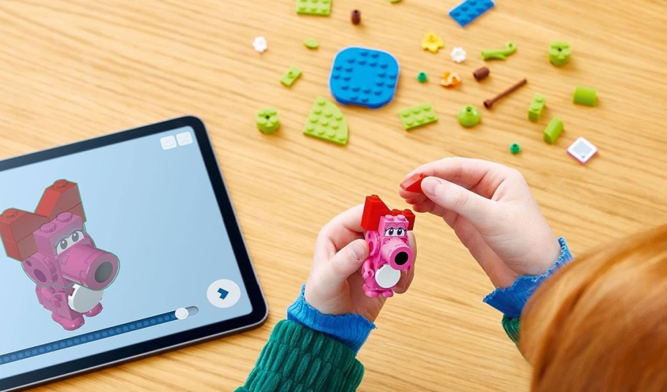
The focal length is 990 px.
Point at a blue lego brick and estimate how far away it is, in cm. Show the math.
Pixel: (363, 77)
Endpoints: (331, 76), (397, 79)
Apparent size = sqrt((397 - 331)^2 + (79 - 76)^2) = 66 px
True size ≈ 4.9 cm
Distance from the camera = focal length * true size / apparent size = 990 * 4.9 / 66 = 73.5 cm
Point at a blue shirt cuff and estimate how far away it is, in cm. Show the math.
Pixel: (331, 323)
Endpoints: (288, 307), (367, 337)
Apparent size = sqrt((367 - 288)^2 + (337 - 307)^2) = 85 px
True size ≈ 5.4 cm
Distance from the camera = focal length * true size / apparent size = 990 * 5.4 / 85 = 62.9 cm
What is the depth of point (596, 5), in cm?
76.7
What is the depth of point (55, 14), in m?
0.754
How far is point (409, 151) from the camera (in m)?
0.708
